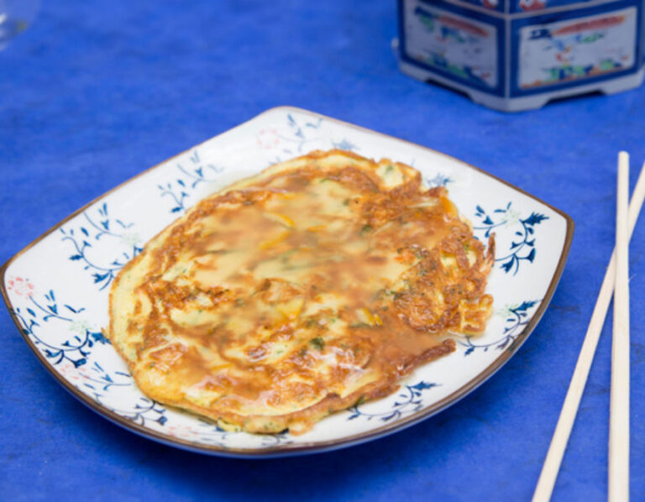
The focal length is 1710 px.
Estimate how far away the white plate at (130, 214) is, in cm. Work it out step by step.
Edge pixels: (78, 401), (510, 185)
Actual size ≈ 22.8 cm
Apparent size = sqrt((510 - 78)^2 + (401 - 185)^2) = 483 px
Distance = focal length * actual size / apparent size = 1710 * 22.8 / 483 = 80.7 cm
